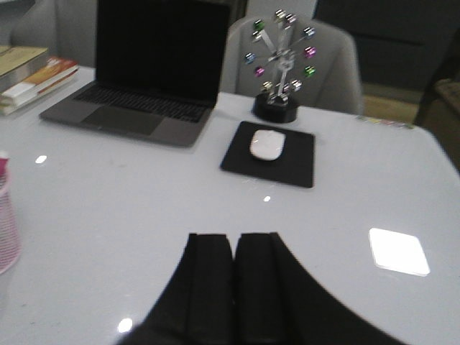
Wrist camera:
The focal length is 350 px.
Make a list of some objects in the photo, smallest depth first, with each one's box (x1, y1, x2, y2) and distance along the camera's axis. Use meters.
- black mouse pad: [221, 121, 315, 188], 0.649 m
- white computer mouse: [249, 129, 285, 161], 0.653 m
- book: [0, 45, 48, 93], 0.707 m
- book: [0, 56, 78, 106], 0.795 m
- decorative tree with colorful balls: [244, 9, 316, 123], 0.807 m
- laptop: [40, 0, 230, 147], 0.808 m
- gray chair: [220, 16, 364, 114], 0.961 m
- gray chair: [11, 0, 97, 67], 1.163 m

